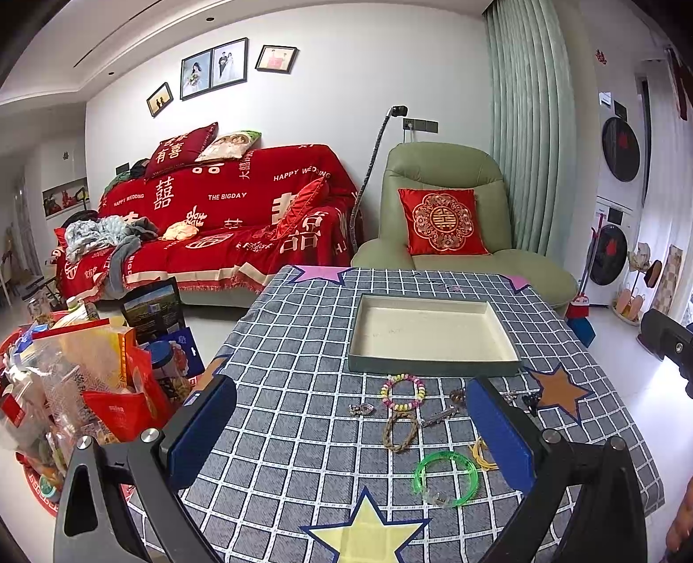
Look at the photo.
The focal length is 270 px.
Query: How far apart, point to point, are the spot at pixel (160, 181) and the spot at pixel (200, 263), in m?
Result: 1.17 m.
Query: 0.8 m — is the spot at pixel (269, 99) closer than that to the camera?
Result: No.
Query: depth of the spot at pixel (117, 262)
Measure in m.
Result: 1.30 m.
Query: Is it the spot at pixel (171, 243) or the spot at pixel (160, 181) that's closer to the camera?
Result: The spot at pixel (171, 243).
